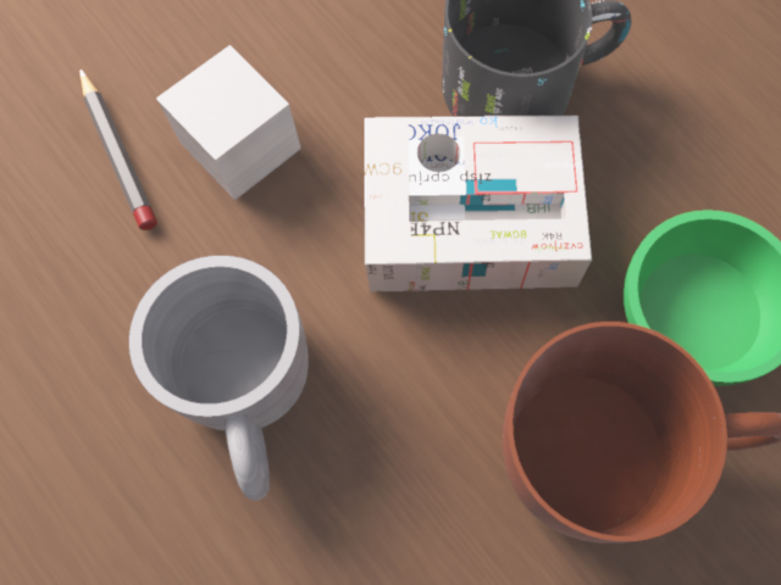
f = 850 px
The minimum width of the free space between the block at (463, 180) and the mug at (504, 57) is 6 millimetres.
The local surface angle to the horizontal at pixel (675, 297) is 0 degrees.
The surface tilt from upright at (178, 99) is 90 degrees.
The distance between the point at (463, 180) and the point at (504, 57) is 99 millimetres.
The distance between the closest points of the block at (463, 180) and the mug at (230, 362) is 37 millimetres.
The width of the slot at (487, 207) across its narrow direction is 14 millimetres.
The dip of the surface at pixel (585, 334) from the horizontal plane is 88 degrees.
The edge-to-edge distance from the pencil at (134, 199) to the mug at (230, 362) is 55 millimetres.
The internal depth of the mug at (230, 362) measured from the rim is 52 millimetres.
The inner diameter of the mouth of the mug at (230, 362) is 60 millimetres.
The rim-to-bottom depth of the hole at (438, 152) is 22 millimetres.
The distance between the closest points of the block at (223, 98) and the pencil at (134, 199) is 27 millimetres.
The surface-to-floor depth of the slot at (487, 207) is 12 millimetres.
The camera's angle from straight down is 19 degrees.
